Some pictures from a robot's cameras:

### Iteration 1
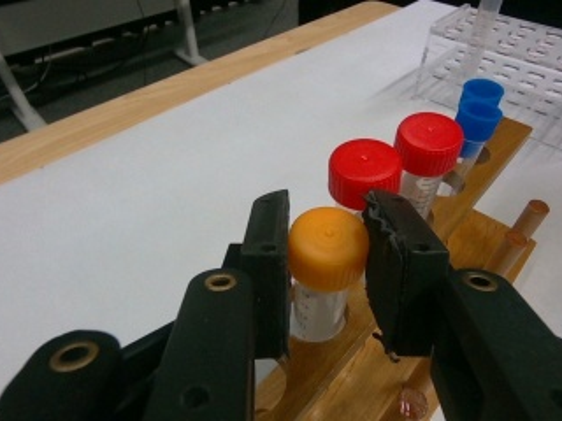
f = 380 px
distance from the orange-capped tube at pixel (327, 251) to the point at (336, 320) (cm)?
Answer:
3.0
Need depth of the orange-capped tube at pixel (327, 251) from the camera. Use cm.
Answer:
8.7

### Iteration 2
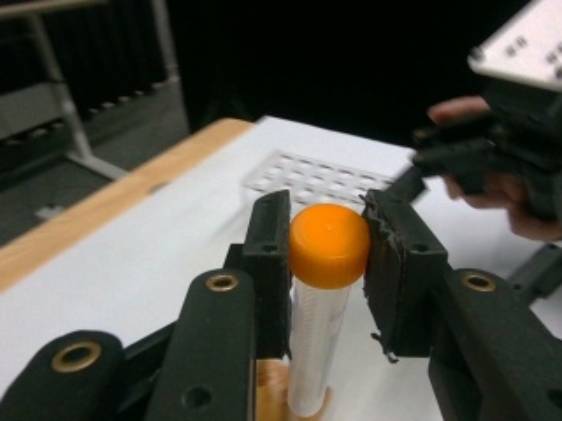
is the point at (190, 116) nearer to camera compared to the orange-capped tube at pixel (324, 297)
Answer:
nope
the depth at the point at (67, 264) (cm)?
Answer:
40.9
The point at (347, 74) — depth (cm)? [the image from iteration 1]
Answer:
42.8
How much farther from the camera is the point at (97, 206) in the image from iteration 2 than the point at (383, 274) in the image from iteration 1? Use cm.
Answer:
44.2
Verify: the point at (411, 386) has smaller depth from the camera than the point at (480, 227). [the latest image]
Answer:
yep
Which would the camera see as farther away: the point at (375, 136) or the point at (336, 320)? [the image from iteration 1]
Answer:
point at (375, 136)
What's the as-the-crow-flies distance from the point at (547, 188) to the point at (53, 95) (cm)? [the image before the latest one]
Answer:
185.7
